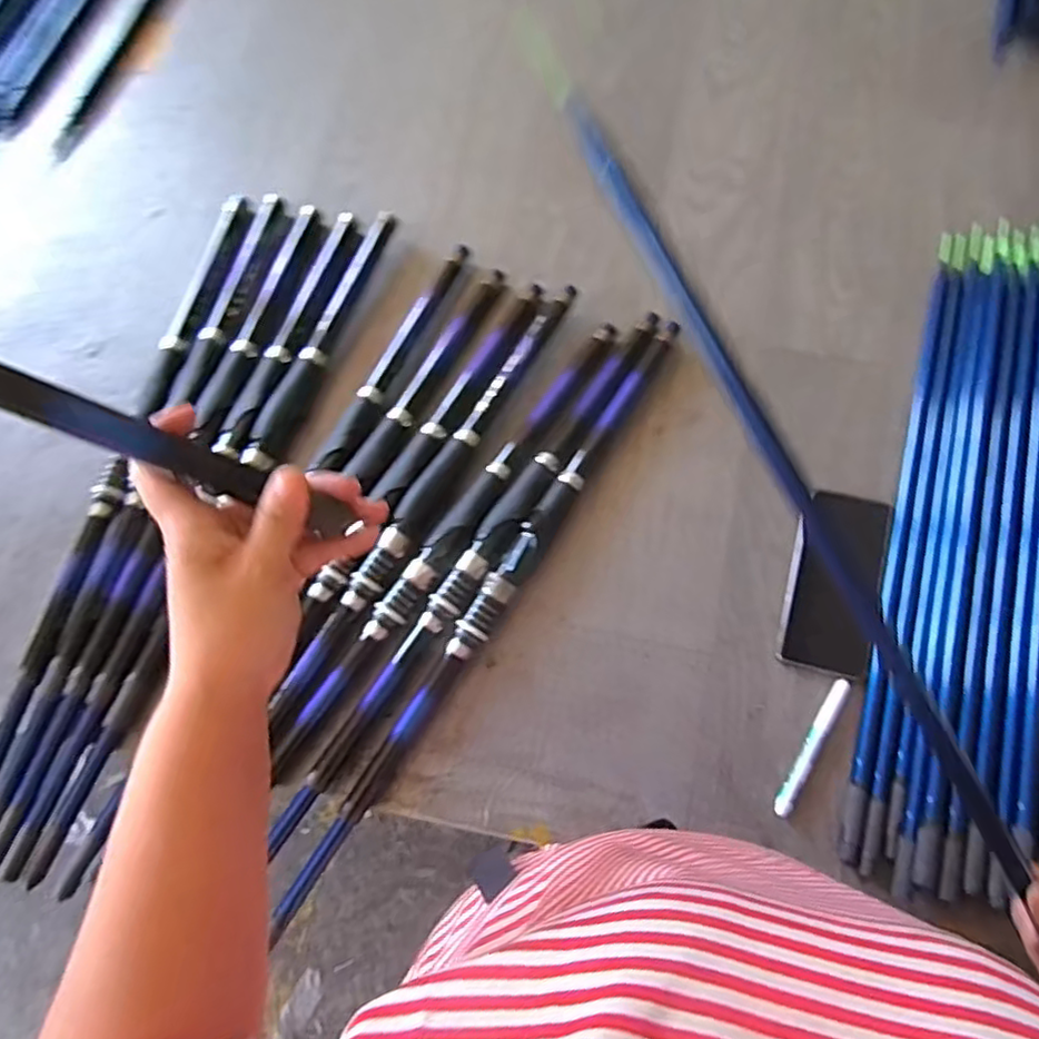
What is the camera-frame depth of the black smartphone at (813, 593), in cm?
61.7
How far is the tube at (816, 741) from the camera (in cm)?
58.2
